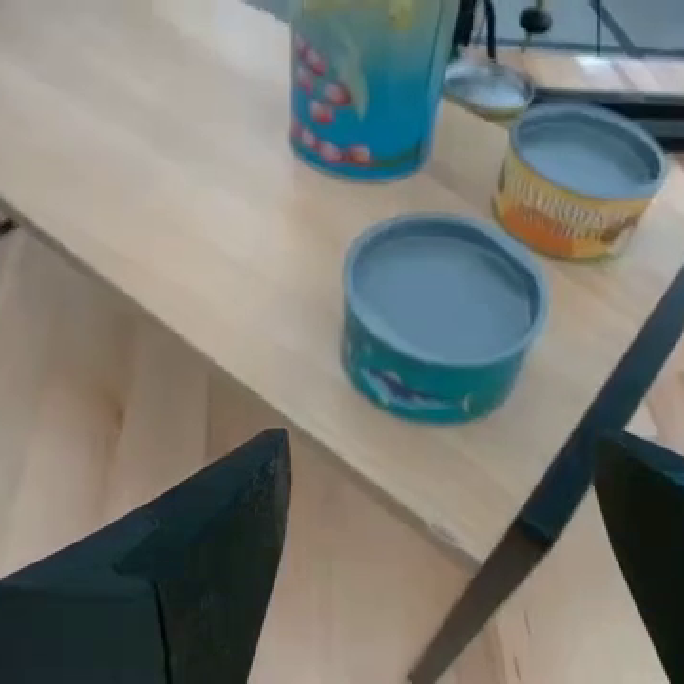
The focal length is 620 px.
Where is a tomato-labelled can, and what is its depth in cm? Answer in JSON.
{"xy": [584, 168], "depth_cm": 25.1}
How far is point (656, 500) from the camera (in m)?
0.086
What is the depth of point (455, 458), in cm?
19.1
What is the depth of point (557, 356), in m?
0.223
